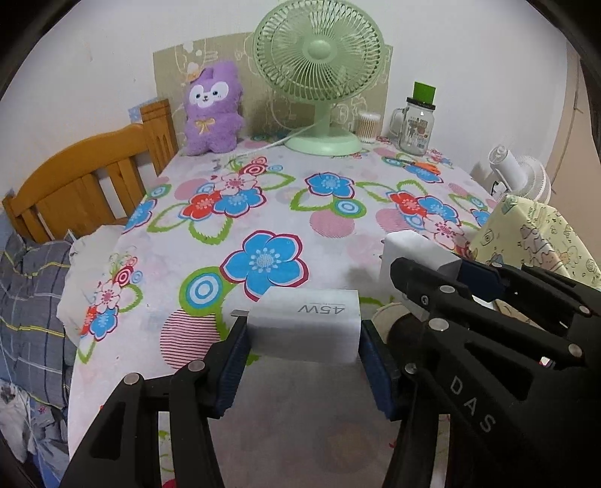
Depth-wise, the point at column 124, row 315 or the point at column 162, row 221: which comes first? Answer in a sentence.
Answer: Looking at the point at column 124, row 315 and the point at column 162, row 221, the camera sits closer to the point at column 124, row 315.
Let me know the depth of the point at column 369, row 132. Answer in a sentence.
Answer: In this image, the depth of the point at column 369, row 132 is roughly 48.3 centimetres.
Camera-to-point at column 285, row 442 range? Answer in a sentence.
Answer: Measured from the camera, the point at column 285, row 442 is 12.0 centimetres away.
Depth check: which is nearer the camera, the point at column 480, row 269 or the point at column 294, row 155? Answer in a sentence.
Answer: In this photo, of the point at column 480, row 269 and the point at column 294, row 155, the one closer to the camera is the point at column 480, row 269.
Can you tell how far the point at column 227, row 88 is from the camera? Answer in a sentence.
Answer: The depth of the point at column 227, row 88 is 36.3 centimetres.
